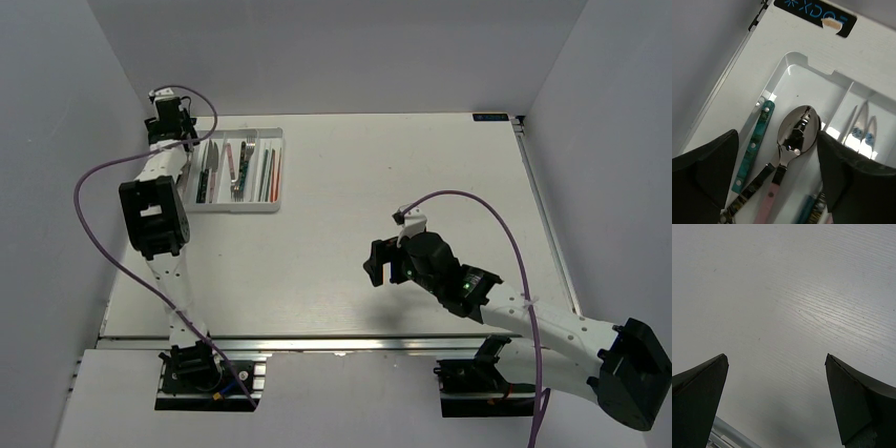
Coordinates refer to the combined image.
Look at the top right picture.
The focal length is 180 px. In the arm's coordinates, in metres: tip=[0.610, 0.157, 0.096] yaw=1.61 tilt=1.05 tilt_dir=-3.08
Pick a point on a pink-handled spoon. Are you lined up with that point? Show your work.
Pink-handled spoon: pixel (799, 128)
Spot straight below the gripper: (781, 136)
Offset right in the image ≈ 0.019 m
Offset up in the image ≈ 0.008 m
Image right, in the arm's axes = (cos(yaw), sin(yaw)) = (cos(1.61), sin(1.61)) = (-0.039, 0.999)
Image up, in the arm's axes = (-sin(yaw), cos(yaw)) = (-0.999, -0.039)
Move = offset right × image right + offset up × image up = 0.019 × (-0.039, 0.999) + 0.008 × (-0.999, -0.039) = (-0.009, 0.019) m
New position = tip + move = (0.610, 0.157) + (-0.009, 0.019) = (0.601, 0.176) m
Distance to move = √((-0.009)² + 0.019²) = 0.021 m
Lined up (within 0.02 m)? 0.021 ≥ 0.02, so no
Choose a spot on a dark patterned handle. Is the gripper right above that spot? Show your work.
Dark patterned handle: pixel (750, 191)
Spot straight below the gripper: (781, 136)
Offset right in the image ≈ -0.036 m
Offset up in the image ≈ -0.061 m
Image right, in the arm's axes = (cos(yaw), sin(yaw)) = (cos(1.61), sin(1.61)) = (-0.039, 0.999)
Image up, in the arm's axes = (-sin(yaw), cos(yaw)) = (-0.999, -0.039)
Move = offset right × image right + offset up × image up = -0.036 × (-0.039, 0.999) + (-0.061) × (-0.999, -0.039) = (0.062, -0.034) m
New position = tip + move = (0.610, 0.157) + (0.062, -0.034) = (0.672, 0.123) m
Distance to move = √(0.062² + (-0.034)²) = 0.071 m
Lined up (within 0.02 m)? 0.071 ≥ 0.02, so no
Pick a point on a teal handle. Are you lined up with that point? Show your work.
Teal handle: pixel (757, 142)
Spot straight below the gripper: (781, 136)
Offset right in the image ≈ -0.030 m
Offset up in the image ≈ -0.006 m
Image right, in the arm's axes = (cos(yaw), sin(yaw)) = (cos(1.61), sin(1.61)) = (-0.039, 0.999)
Image up, in the arm's axes = (-sin(yaw), cos(yaw)) = (-0.999, -0.039)
Move = offset right × image right + offset up × image up = -0.030 × (-0.039, 0.999) + (-0.006) × (-0.999, -0.039) = (0.007, -0.030) m
New position = tip + move = (0.610, 0.157) + (0.007, -0.030) = (0.617, 0.127) m
Distance to move = √(0.007² + (-0.030)²) = 0.031 m
Lined up (within 0.02 m)? 0.031 ≥ 0.02, so no
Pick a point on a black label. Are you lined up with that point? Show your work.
Black label: pixel (815, 16)
Spot straight below the gripper: (781, 136)
Offset right in the image ≈ 0.044 m
Offset up in the image ≈ 0.158 m
Image right, in the arm's axes = (cos(yaw), sin(yaw)) = (cos(1.61), sin(1.61)) = (-0.039, 0.999)
Image up, in the arm's axes = (-sin(yaw), cos(yaw)) = (-0.999, -0.039)
Move = offset right × image right + offset up × image up = 0.044 × (-0.039, 0.999) + 0.158 × (-0.999, -0.039) = (-0.160, 0.038) m
New position = tip + move = (0.610, 0.157) + (-0.160, 0.038) = (0.450, 0.195) m
Distance to move = √((-0.160)² + 0.038²) = 0.164 m
Lined up (within 0.02 m)? 0.164 ≥ 0.02, so no
